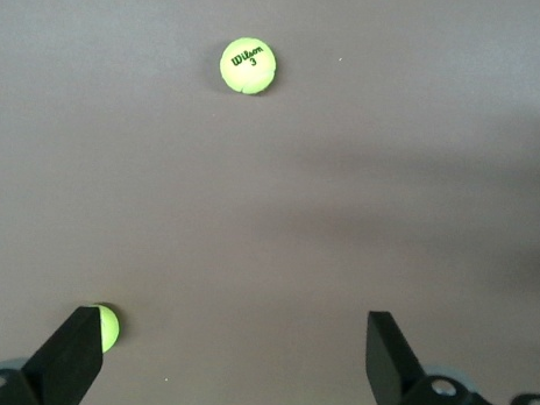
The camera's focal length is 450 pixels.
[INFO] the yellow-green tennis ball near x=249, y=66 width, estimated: 7.0 cm
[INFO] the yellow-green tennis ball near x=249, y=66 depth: 54.1 cm
